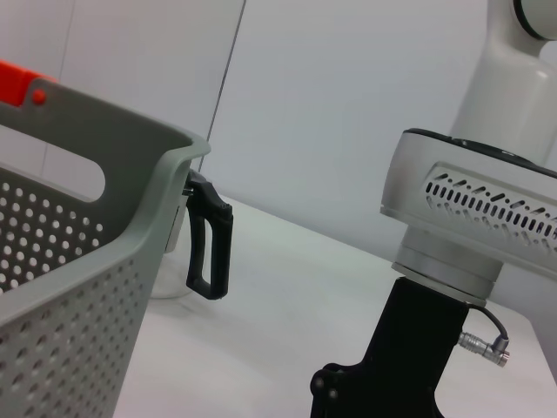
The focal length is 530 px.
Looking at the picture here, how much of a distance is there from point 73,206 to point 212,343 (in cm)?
19.3

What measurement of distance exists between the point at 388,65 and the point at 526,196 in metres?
0.583

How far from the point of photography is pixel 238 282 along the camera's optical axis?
601mm

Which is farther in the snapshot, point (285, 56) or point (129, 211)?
point (285, 56)

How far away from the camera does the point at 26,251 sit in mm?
342

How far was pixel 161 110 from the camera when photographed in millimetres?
755

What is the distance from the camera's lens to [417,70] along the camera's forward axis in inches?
31.56

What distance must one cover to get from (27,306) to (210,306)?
0.376m

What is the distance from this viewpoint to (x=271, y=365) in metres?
0.460

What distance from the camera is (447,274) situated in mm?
302

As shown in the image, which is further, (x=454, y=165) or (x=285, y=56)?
(x=285, y=56)

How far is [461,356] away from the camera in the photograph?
59.9 cm

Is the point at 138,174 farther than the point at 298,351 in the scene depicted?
No

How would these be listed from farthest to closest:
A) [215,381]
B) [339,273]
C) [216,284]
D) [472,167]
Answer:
[339,273] → [216,284] → [215,381] → [472,167]

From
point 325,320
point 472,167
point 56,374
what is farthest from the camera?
point 325,320

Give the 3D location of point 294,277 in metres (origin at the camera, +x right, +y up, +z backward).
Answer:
(0.028, -0.082, -0.665)

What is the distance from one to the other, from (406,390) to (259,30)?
2.184 feet

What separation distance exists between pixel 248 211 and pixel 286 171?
0.093m

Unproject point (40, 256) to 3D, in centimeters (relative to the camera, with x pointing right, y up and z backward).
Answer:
(-14.7, -2.8, -33.9)

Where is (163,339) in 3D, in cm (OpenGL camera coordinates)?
(-9.2, -10.7, -44.8)

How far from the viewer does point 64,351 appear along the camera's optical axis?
0.204m

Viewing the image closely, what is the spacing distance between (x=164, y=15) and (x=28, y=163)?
26.0 centimetres

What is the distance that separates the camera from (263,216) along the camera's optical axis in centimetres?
87.6
